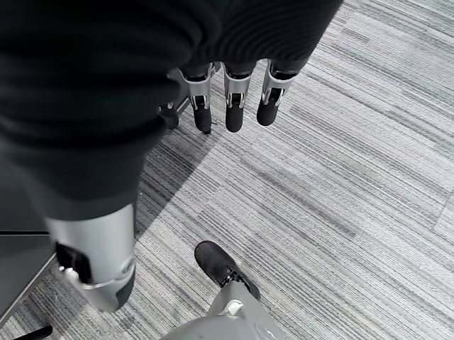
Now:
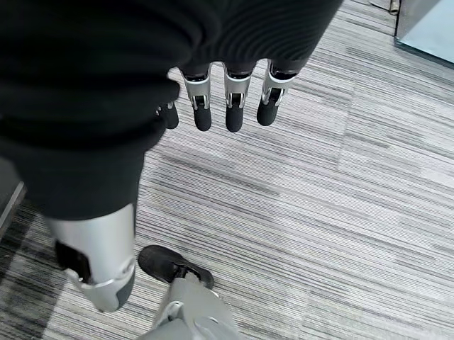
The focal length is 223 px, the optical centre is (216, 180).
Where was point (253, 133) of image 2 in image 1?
[342, 161]
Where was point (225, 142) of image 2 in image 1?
[308, 162]
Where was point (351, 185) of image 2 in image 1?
[445, 253]
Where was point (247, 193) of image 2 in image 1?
[318, 222]
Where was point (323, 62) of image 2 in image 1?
[446, 104]
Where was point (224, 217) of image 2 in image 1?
[286, 239]
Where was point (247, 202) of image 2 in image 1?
[316, 232]
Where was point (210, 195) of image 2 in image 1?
[277, 212]
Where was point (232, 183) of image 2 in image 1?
[303, 207]
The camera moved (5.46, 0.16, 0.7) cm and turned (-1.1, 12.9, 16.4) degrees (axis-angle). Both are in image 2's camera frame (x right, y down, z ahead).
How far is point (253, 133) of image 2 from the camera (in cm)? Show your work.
Same point in image 1: (342, 161)
Lens distortion: small
Corrected for the turn = (342, 161) rotated by (1.1, -12.9, -16.4) degrees = (273, 133)
Parallax in x = 273 - 253 = 20 px
Pixels from centre = 273 - 216 = 57 px
Depth = (focal length * move right - pixels from centre * move ahead) / parallax = (223 * 5.46 - 57 * 0.7) / 20 = (1217.58 - 39.9) / 20 = 1177.68 / 20 = 58.9 cm
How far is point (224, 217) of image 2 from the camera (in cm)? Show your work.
Same point in image 1: (286, 239)
Lens distortion: small
Corrected for the turn = (286, 239) rotated by (1.1, -12.9, -16.4) degrees = (246, 218)
Parallax in x = 246 - 224 = 22 px
Pixels from centre = 246 - 216 = 30 px
Depth = (focal length * move right - pixels from centre * move ahead) / parallax = (223 * 5.46 - 30 * 0.7) / 22 = (1217.58 - 21) / 22 = 1196.58 / 22 = 54.4 cm
